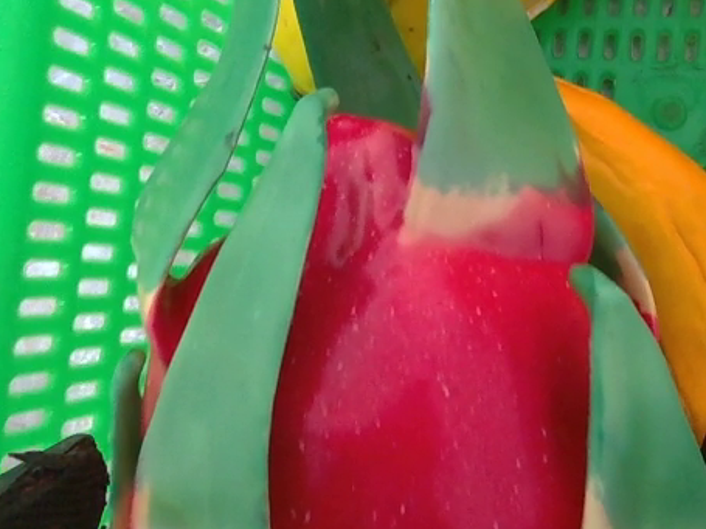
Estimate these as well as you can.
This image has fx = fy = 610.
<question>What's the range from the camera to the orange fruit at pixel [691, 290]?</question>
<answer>4.7 inches</answer>
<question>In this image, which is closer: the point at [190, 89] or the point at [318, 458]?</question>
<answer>the point at [318, 458]</answer>
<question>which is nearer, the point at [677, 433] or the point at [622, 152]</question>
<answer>the point at [677, 433]</answer>
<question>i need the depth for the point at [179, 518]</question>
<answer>2.7 inches</answer>
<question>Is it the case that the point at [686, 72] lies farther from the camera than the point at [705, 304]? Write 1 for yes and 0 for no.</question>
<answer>1</answer>
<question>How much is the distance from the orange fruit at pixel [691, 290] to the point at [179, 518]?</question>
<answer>4.1 inches</answer>
